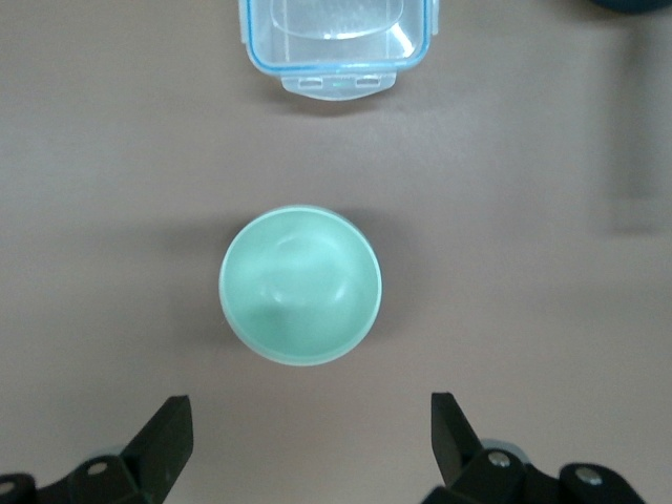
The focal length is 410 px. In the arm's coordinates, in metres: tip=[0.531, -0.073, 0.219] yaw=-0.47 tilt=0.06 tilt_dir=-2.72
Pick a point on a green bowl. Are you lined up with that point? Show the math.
Green bowl: pixel (301, 284)
Spot straight below the gripper: (333, 282)
Error right in the picture: about -0.029 m
Error up in the picture: about -0.002 m
Picture right, in the arm's axes = (cos(yaw), sin(yaw)) = (cos(-0.47), sin(-0.47)) = (0.892, -0.453)
Picture up, in the arm's axes = (-sin(yaw), cos(yaw)) = (0.453, 0.892)
Move = error right * picture right + error up * picture up = -0.029 * (0.892, -0.453) + (-0.002) * (0.453, 0.892) = (-0.027, 0.011) m
Goal = tip + move = (0.531, -0.073) + (-0.027, 0.011) = (0.504, -0.062) m
Length of the move = sqrt((-0.027)^2 + 0.011^2) = 0.029 m
Lined up (within 0.02 m)? 0.029 >= 0.02, so no
